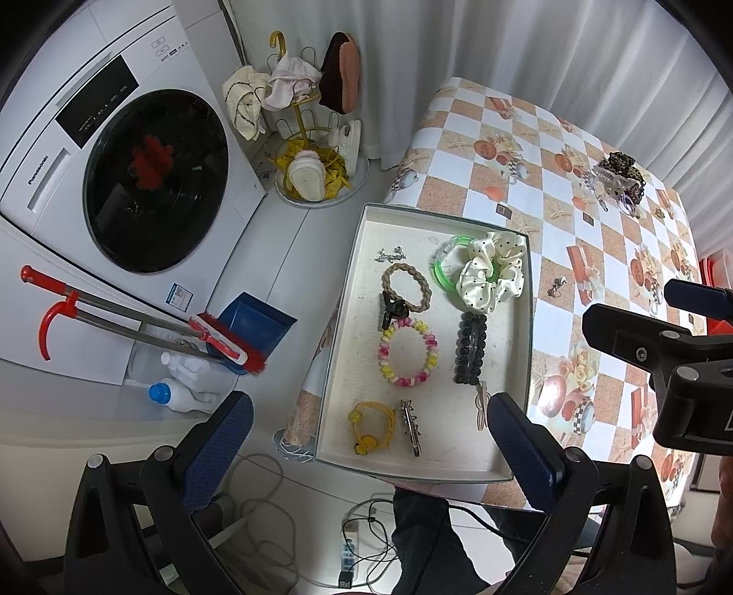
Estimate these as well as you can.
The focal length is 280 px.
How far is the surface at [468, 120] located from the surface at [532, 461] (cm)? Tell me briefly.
Approximately 55.0 cm.
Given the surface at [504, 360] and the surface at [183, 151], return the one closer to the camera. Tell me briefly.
The surface at [504, 360] is closest.
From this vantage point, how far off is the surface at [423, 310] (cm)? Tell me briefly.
31.1 cm, roughly.
